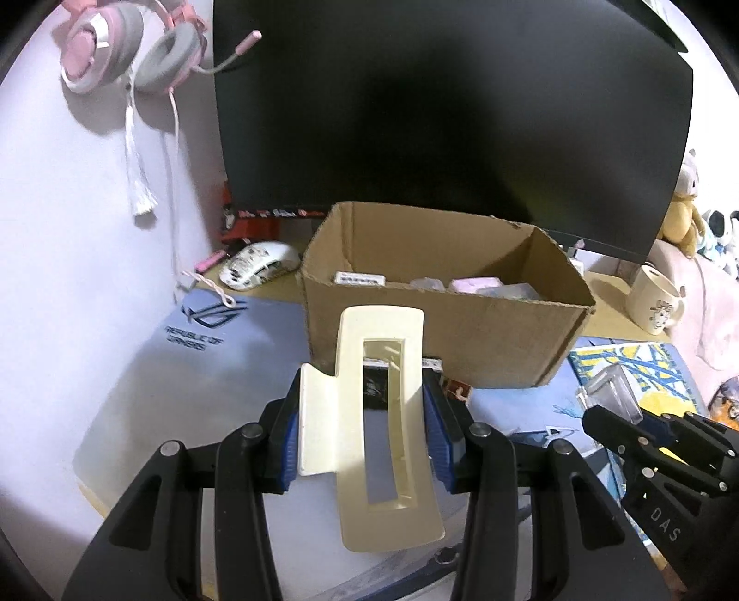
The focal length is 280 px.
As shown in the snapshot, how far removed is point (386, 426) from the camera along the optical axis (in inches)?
8.31

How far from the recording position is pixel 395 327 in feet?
0.40

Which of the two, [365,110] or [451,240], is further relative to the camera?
[451,240]

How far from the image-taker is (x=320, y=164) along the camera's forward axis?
26.8 cm

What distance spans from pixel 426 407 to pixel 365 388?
11.4cm

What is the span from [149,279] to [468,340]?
0.38 meters

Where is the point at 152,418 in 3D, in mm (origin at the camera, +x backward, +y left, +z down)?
(-192, 194, 104)

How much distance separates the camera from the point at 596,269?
527 millimetres

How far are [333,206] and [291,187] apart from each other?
0.05 meters

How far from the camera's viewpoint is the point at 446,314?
179 mm

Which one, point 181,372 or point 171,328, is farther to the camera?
point 171,328

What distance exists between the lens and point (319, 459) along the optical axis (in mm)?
89

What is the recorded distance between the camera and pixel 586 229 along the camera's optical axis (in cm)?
27.9

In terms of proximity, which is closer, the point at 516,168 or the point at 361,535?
the point at 361,535

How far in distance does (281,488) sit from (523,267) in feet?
1.13

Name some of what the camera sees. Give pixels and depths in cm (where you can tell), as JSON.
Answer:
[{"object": "mouse", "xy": [259, 266], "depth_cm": 35.0}, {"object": "open cardboard box", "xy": [443, 342], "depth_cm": 19.6}, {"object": "pink headset", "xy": [124, 46]}]

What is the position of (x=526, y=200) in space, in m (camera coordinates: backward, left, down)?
(-0.271, -0.182, -0.116)

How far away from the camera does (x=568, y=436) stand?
18.9 cm
